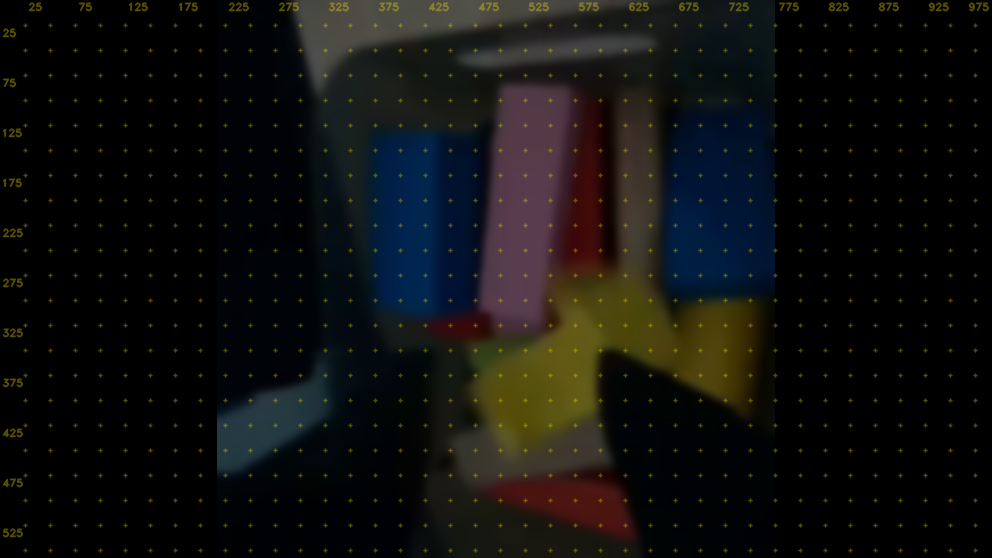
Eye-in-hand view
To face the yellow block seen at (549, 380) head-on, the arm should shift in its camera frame down.
